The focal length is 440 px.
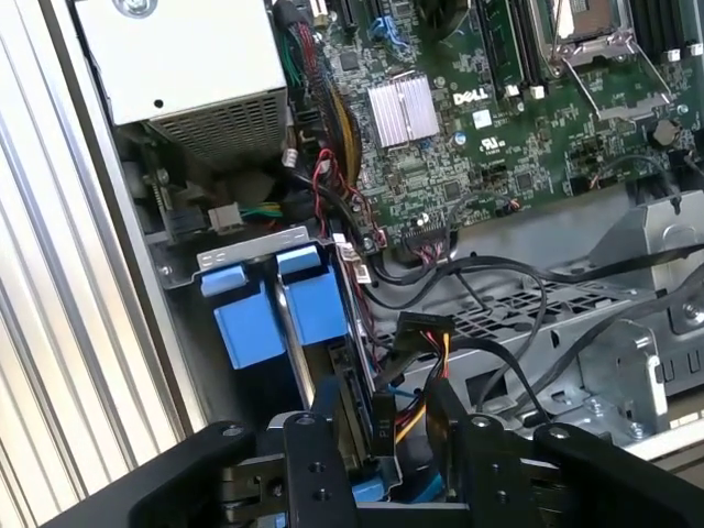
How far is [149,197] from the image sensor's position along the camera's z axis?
169 mm

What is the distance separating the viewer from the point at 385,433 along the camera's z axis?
0.16 meters

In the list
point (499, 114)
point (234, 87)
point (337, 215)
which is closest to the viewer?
point (234, 87)

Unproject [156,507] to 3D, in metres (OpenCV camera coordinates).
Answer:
(-0.037, 0.045, 0.082)

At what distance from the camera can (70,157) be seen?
1.006 feet

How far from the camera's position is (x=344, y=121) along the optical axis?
0.24 metres

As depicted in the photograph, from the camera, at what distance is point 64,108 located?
0.30 metres

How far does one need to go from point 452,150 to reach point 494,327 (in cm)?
13.3

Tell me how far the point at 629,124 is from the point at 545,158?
7.8 centimetres

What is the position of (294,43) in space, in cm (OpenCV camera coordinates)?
(-3.2, -12.4, 23.6)

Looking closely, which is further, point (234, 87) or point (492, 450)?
point (234, 87)

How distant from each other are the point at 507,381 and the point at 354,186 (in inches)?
5.80

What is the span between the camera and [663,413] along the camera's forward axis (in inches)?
7.88

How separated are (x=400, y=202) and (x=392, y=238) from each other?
27 millimetres

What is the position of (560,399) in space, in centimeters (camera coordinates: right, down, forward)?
(12.5, 7.8, 25.9)

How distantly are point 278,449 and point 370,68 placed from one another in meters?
0.27

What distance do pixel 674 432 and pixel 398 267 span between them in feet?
0.63

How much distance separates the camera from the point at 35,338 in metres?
0.31

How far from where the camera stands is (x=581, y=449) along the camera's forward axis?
10.0 centimetres

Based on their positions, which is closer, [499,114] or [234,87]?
[234,87]

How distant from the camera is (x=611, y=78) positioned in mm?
336

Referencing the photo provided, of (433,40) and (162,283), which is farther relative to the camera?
(433,40)

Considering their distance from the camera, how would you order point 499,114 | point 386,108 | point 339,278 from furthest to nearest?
point 499,114
point 386,108
point 339,278
